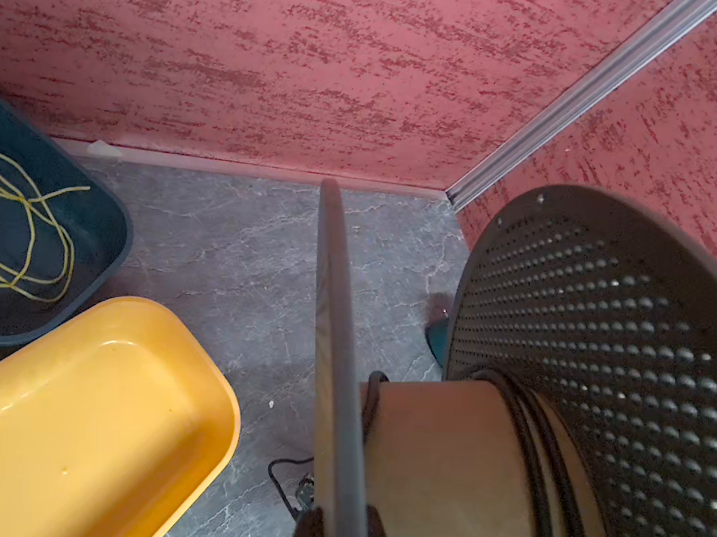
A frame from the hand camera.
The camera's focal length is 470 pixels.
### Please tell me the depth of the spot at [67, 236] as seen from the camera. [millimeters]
439

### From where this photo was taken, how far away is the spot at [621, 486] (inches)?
4.0

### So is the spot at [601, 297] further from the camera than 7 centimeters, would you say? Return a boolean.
True

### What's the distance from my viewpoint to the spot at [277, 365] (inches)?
20.8

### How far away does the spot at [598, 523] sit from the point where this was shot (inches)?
4.2

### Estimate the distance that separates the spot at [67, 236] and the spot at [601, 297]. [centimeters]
47.1

